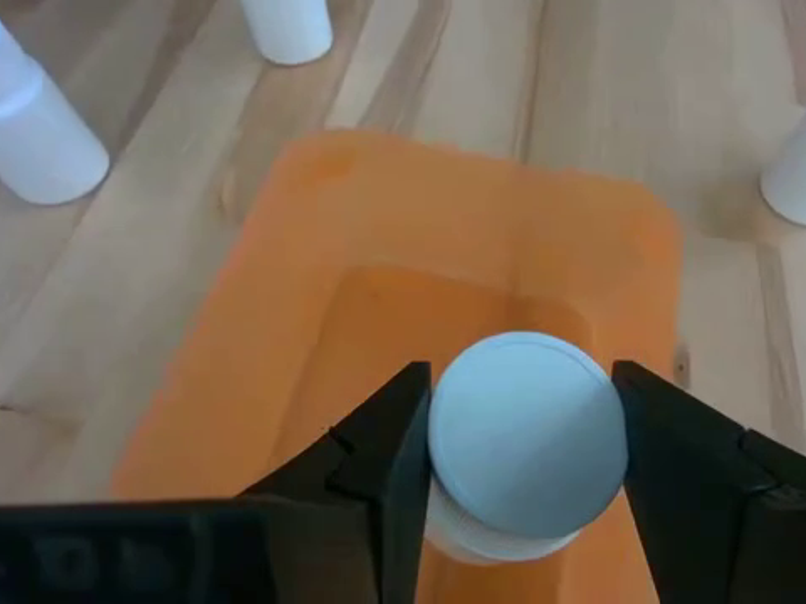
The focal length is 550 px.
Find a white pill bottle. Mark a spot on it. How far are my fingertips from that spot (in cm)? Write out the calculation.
Where the fingertips would meet: pixel (534, 395), depth ~ 10.9 cm
White pill bottle: pixel (526, 440), depth ~ 8.9 cm
Forward = object depth - fingertip depth = 8.9 - 10.9 = -2.0 cm
Right of the fingertips ~ -0.3 cm
Down from the fingertips ~ 0.4 cm
Straight-line distance = sqrt(forward**2 + right**2 + down**2) = sqrt((-2.0)**2 + (-0.3)**2 + 0.4**2) = 2.1 cm
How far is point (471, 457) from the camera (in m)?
0.087
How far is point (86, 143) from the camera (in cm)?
23.2
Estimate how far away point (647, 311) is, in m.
0.226
